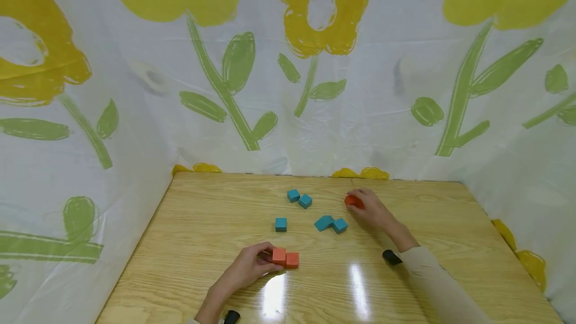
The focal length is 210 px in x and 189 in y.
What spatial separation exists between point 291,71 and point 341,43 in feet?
0.395

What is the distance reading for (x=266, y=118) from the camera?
1.890 feet

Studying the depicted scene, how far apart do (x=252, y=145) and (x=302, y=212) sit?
0.266m

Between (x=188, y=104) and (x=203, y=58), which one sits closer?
(x=203, y=58)

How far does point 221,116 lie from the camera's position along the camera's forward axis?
1.878 ft

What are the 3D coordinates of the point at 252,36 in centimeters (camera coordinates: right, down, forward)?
(-7.6, -28.5, 43.3)

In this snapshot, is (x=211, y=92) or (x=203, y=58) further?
(x=211, y=92)

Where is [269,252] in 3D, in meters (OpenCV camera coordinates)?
(-0.051, 0.255, 0.528)

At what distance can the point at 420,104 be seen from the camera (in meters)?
0.525

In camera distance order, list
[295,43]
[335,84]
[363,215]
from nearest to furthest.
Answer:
[295,43] < [335,84] < [363,215]

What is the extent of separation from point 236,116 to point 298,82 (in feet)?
0.631

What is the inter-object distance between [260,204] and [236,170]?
171 millimetres

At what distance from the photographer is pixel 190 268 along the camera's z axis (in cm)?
51.0

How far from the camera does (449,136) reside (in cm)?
58.9

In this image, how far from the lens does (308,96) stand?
50.1 cm

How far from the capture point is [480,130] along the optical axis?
22.85 inches

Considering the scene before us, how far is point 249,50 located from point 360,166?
484 mm

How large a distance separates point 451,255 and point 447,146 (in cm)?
32.7

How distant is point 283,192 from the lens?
67.4 cm

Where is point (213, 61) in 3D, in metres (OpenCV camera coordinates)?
(-0.166, -0.241, 0.459)

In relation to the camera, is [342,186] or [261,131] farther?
[342,186]

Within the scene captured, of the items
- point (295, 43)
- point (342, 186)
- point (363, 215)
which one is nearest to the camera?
point (295, 43)

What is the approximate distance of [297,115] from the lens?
1.794ft
